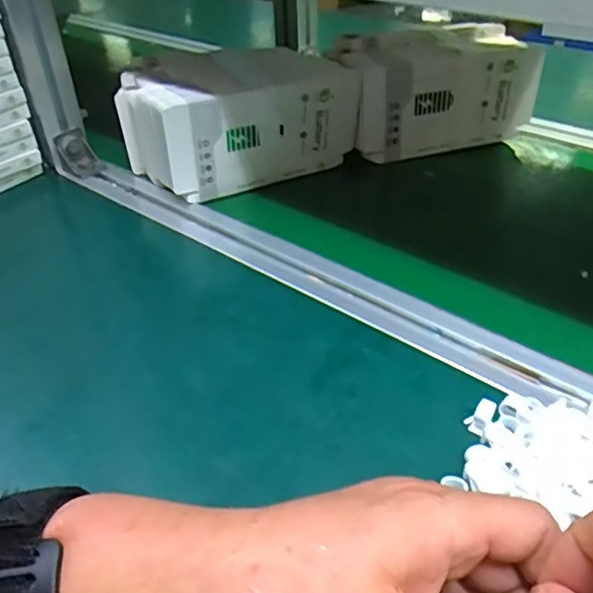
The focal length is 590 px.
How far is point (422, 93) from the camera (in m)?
0.524
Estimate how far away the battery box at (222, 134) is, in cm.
52.9
